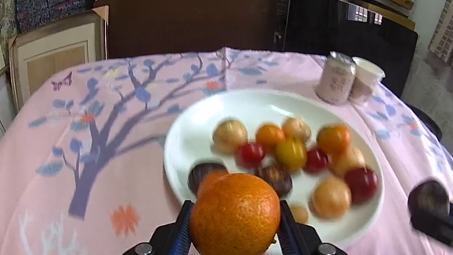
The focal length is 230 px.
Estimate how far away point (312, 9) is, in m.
0.88
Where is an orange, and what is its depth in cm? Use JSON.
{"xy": [234, 219], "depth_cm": 8.8}
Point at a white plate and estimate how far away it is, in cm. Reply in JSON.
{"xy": [179, 163], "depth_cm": 22.6}
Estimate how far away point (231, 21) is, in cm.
95.1
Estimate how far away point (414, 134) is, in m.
0.34
